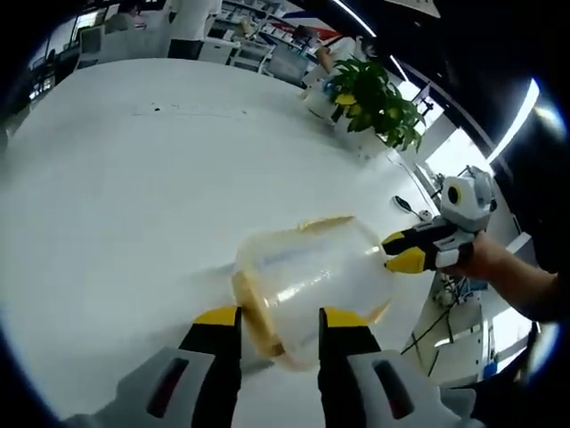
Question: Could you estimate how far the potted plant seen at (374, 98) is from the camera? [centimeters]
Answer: ~42.9 centimetres.

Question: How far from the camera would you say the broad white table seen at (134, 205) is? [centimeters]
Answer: ~16.4 centimetres.

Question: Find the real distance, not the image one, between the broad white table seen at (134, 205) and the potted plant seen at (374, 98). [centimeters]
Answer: ~62.4 centimetres.

